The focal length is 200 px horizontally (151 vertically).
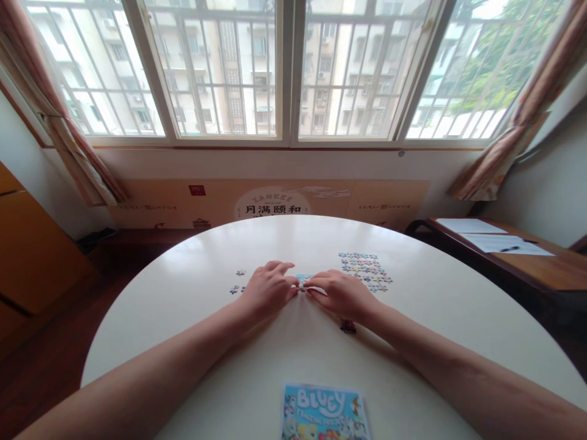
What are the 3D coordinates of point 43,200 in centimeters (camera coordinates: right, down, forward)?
(-166.0, -16.8, 117.9)

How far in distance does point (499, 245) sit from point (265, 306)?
1355 mm

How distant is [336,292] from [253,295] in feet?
0.445

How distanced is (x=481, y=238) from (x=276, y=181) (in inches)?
50.79

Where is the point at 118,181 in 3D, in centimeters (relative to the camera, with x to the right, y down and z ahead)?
(-120.8, -35.0, 126.0)

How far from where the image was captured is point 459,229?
1275 mm

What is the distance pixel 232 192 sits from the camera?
1.391 meters

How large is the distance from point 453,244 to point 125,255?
209.0cm

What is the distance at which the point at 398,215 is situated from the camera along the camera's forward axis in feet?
5.521

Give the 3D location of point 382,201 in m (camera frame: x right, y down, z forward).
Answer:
(0.689, -0.190, 1.579)

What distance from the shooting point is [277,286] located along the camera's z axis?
0.331m

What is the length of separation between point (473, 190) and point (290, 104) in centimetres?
143.1

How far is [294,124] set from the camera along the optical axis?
120.5 centimetres

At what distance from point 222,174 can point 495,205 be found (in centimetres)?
191.6

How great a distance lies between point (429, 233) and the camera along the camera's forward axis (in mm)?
1345

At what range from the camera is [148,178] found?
50.13 inches

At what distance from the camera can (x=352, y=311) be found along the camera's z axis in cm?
30.7

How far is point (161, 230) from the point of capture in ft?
4.892
